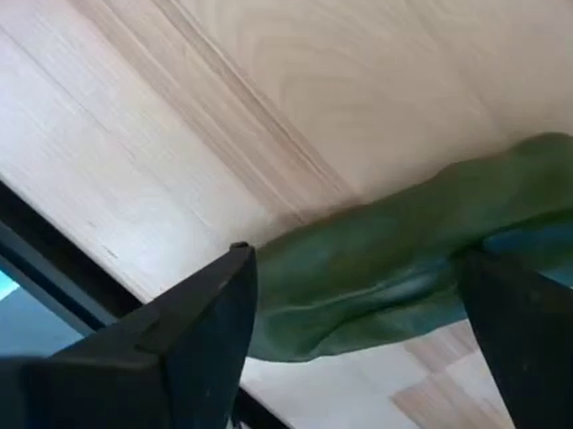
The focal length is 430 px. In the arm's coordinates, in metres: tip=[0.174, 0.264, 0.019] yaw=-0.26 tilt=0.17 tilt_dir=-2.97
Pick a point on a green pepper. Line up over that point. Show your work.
Green pepper: pixel (531, 203)
Spot straight below the gripper: (374, 259)
Gap right in the image ≈ 0.036 m
Gap up in the image ≈ 0.018 m
Image right, in the arm's axes = (cos(yaw), sin(yaw)) = (cos(-0.26), sin(-0.26)) = (0.966, -0.257)
Image up, in the arm's axes = (-sin(yaw), cos(yaw)) = (0.257, 0.966)
Move = gap right × image right + gap up × image up = 0.036 × (0.966, -0.257) + 0.018 × (0.257, 0.966) = (0.039, 0.008) m
Target = tip + move = (0.174, 0.264) + (0.039, 0.008) = (0.213, 0.272) m
Distance to move = √(0.039² + 0.008²) = 0.040 m
Lined up before the move (within 0.02 m)? 0.040 ≥ 0.02, so no
